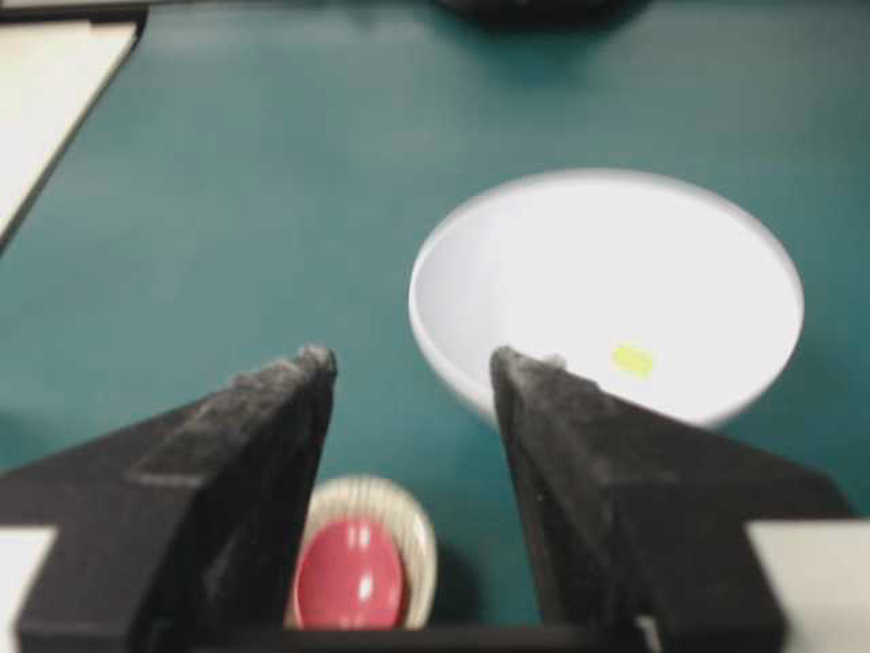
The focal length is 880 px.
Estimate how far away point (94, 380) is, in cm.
42.3
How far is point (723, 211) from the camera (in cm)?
38.9
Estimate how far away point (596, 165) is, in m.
0.527
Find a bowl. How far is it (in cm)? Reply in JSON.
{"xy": [544, 272], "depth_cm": 41.7}
